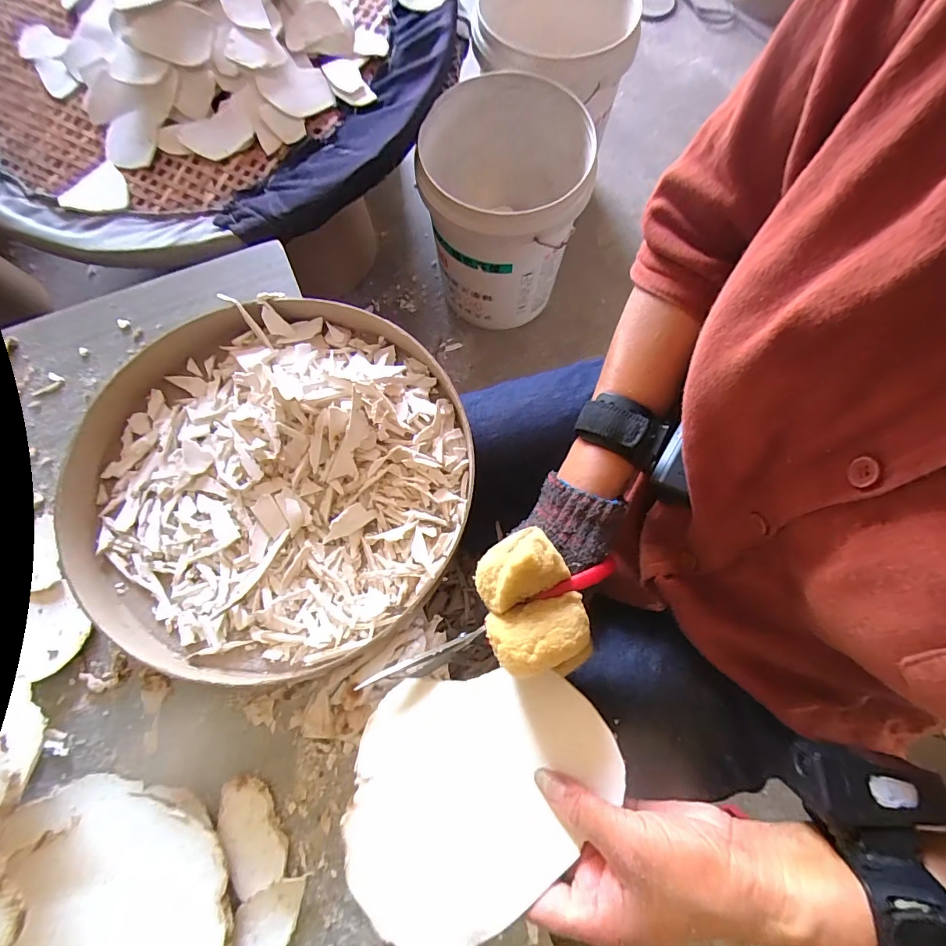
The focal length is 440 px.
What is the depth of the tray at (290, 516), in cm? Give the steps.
Opposite edges: (55, 495), (473, 495)
Physical size ≈ 33.3 cm
Size in the image = 473 - 55 = 418 px
Depth = focal length × physical size / size in the image = 440 × 33.3 / 418 = 35.1 cm
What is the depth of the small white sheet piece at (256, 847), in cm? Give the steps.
Opposite edges: (234, 778), (266, 889)
Physical size ≈ 8.2 cm
Size in the image = √((266 - 234)² + (889 - 778)²) = 116 px
Depth = focal length × physical size / size in the image = 440 × 8.2 / 116 = 31.1 cm
